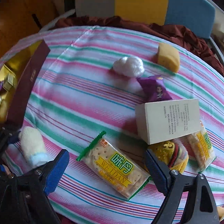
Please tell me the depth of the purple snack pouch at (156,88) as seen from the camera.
about 6.4 in
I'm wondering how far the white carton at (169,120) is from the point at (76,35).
about 14.7 in
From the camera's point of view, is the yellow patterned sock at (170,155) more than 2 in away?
yes
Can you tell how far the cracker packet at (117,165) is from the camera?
about 5.1 in
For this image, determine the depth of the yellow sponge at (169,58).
about 7.3 in
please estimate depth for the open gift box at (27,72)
about 6.8 in
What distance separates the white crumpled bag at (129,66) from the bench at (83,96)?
about 4.0 in
